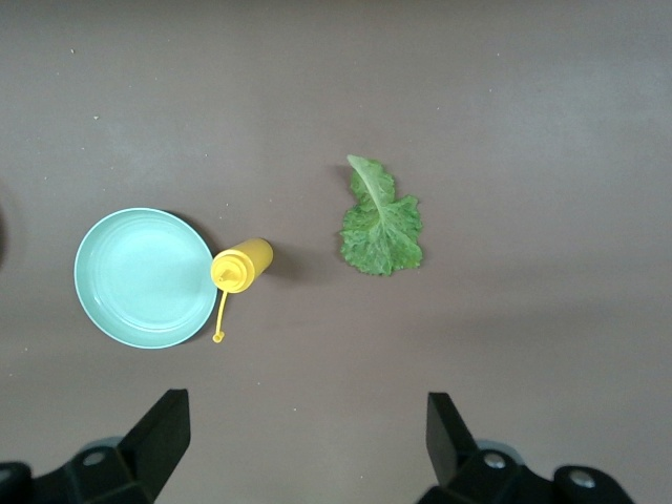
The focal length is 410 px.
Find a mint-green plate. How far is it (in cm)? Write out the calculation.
Pixel: (145, 288)
Opposite edges: (145, 208), (145, 348)
Size in pixels = 348 - 208 = 140 px
Physical size ~ 19.7 cm
Depth = focal length * physical size / size in pixels = 410 * 19.7 / 140 = 57.7 cm
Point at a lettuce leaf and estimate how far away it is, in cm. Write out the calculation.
Pixel: (383, 225)
Opposite edges: (378, 274), (388, 174)
Size in pixels = sqrt((388 - 378)**2 + (274 - 174)**2) = 100 px
Physical size ~ 13.6 cm
Depth = focal length * physical size / size in pixels = 410 * 13.6 / 100 = 55.8 cm
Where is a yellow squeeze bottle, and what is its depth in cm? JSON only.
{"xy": [242, 263], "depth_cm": 42.2}
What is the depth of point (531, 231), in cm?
56.4
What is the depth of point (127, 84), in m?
0.539
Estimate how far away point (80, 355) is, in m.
0.599
